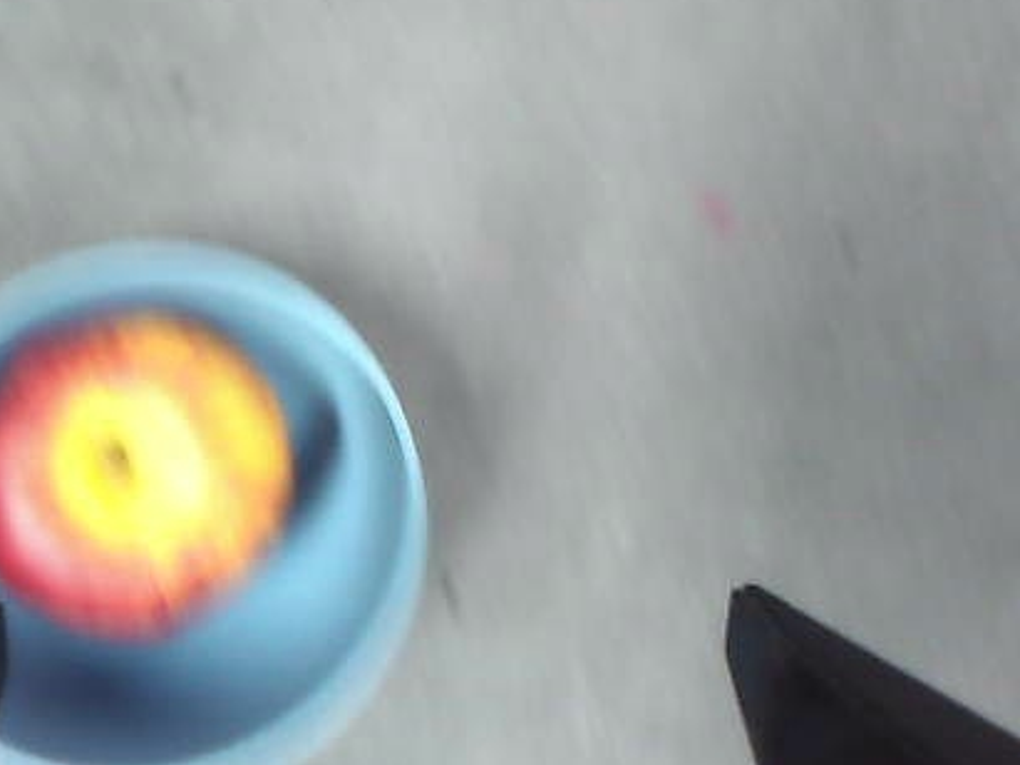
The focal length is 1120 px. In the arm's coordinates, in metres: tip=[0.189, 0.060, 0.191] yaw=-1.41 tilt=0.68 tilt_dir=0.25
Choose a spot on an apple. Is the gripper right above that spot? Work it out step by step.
Apple: pixel (127, 473)
Spot straight below the gripper: (412, 671)
Error right in the image ≈ -0.058 m
Error up in the image ≈ 0.038 m
Image right, in the arm's axes = (cos(yaw), sin(yaw)) = (cos(-1.41), sin(-1.41)) = (0.160, -0.987)
Image up, in the arm's axes = (-sin(yaw), cos(yaw)) = (0.987, 0.160)
Move = error right × image right + error up × image up = -0.058 × (0.160, -0.987) + 0.038 × (0.987, 0.160) = (0.028, 0.063) m
New position = tip + move = (0.189, 0.060) + (0.028, 0.063) = (0.217, 0.123) m
Distance to move = √(0.028² + 0.063²) = 0.069 m
Lined up (within 0.02 m)? 0.069 ≥ 0.02, so no
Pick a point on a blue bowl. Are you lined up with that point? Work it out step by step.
Blue bowl: pixel (301, 696)
Spot straight below the gripper: (412, 671)
Error right in the image ≈ -0.023 m
Error up in the image ≈ -0.007 m
Image right, in the arm's axes = (cos(yaw), sin(yaw)) = (cos(-1.41), sin(-1.41)) = (0.160, -0.987)
Image up, in the arm's axes = (-sin(yaw), cos(yaw)) = (0.987, 0.160)
Move = error right × image right + error up × image up = -0.023 × (0.160, -0.987) + (-0.007) × (0.987, 0.160) = (-0.011, 0.022) m
New position = tip + move = (0.189, 0.060) + (-0.011, 0.022) = (0.178, 0.082) m
Distance to move = √((-0.011)² + 0.022²) = 0.025 m
Lined up (within 0.02 m)? 0.025 ≥ 0.02, so no
